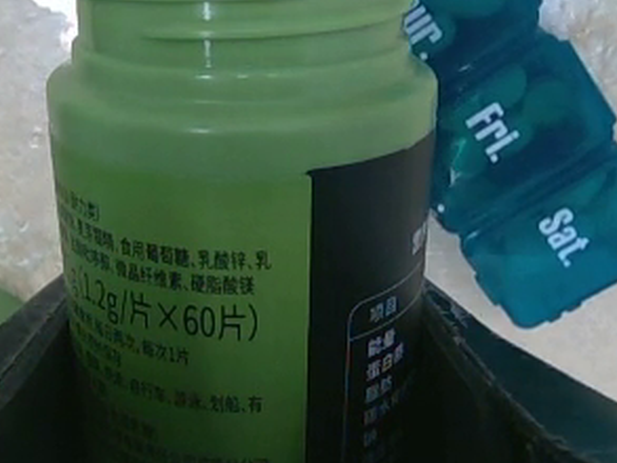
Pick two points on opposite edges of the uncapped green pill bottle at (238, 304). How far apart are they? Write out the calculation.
Real size: about 4.5 cm
Endpoints: (68, 304), (420, 304)
Size in pixels = 420 - 68 = 352 px
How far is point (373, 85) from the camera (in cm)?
9.1
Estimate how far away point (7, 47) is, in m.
0.184
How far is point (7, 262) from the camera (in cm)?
20.7
